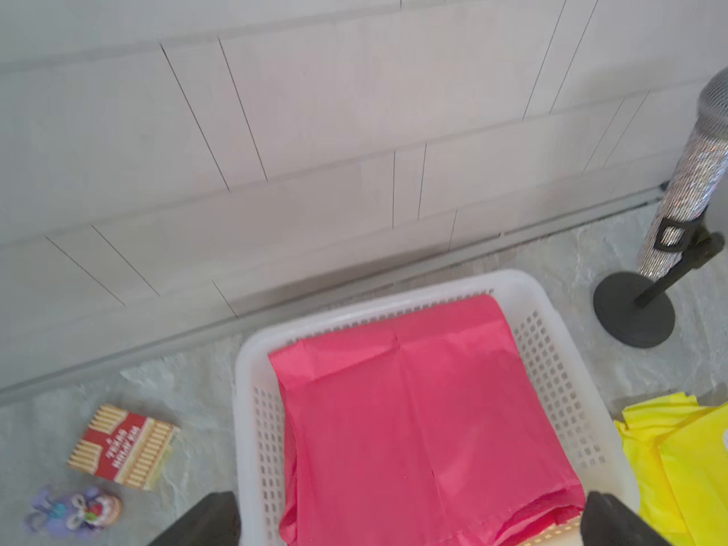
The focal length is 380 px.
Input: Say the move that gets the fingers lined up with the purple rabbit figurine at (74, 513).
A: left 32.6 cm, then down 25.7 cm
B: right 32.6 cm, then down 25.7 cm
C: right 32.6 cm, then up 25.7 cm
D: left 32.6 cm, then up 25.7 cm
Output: A
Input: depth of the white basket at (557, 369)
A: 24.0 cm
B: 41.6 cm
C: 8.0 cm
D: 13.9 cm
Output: B
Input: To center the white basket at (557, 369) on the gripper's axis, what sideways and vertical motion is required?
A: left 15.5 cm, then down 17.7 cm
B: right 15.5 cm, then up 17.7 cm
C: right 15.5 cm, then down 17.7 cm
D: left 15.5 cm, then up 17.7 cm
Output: C
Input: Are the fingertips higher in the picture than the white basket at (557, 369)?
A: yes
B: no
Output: B
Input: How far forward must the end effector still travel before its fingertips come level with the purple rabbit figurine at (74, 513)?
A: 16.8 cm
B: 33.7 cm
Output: A
